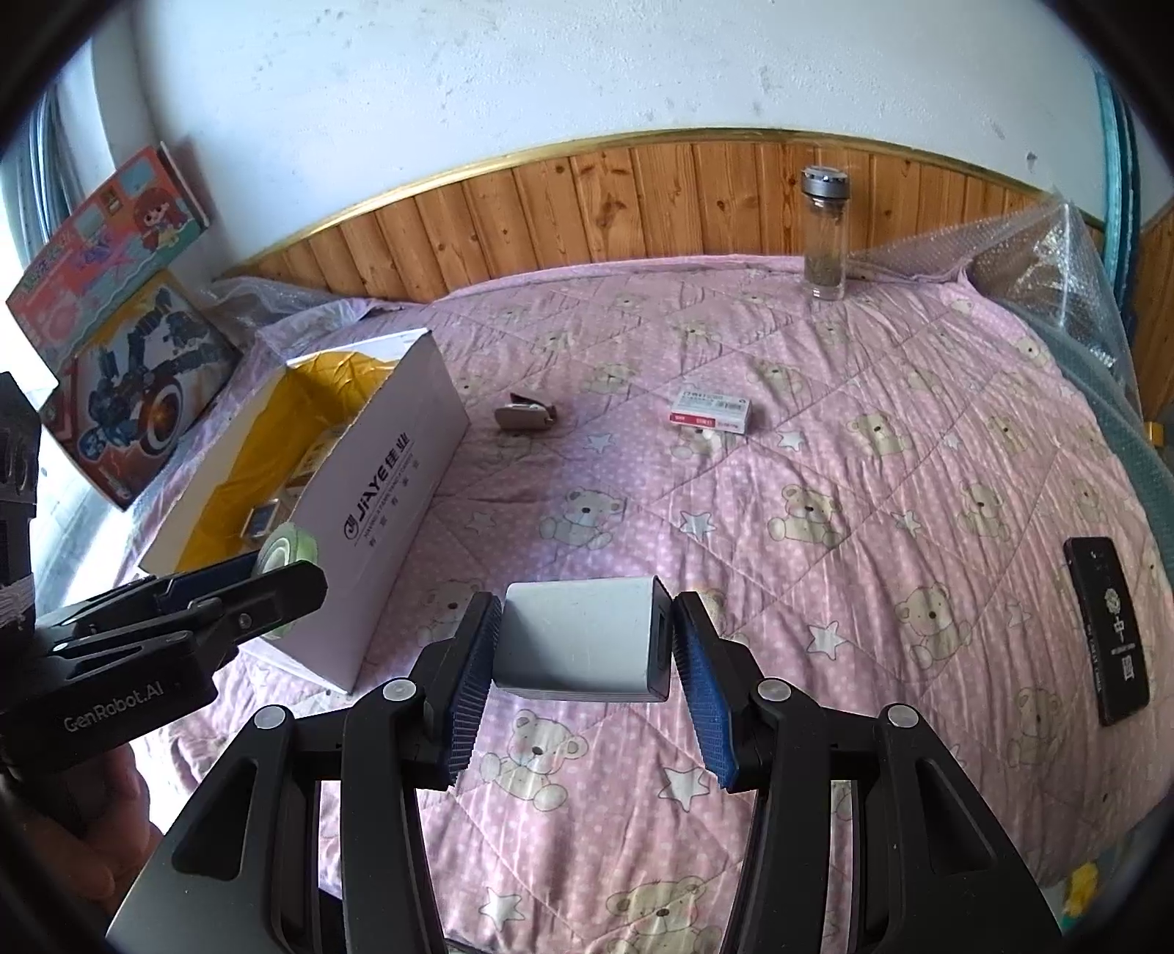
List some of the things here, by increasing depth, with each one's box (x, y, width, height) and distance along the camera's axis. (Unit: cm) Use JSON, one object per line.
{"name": "white cardboard box", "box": [141, 329, 327, 363], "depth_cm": 31.2}
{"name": "white red small box", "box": [669, 387, 82, 47], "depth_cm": 39.4}
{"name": "glass water bottle", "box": [802, 166, 48, 134], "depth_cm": 41.8}
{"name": "brown stapler", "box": [494, 393, 63, 38], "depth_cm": 43.9}

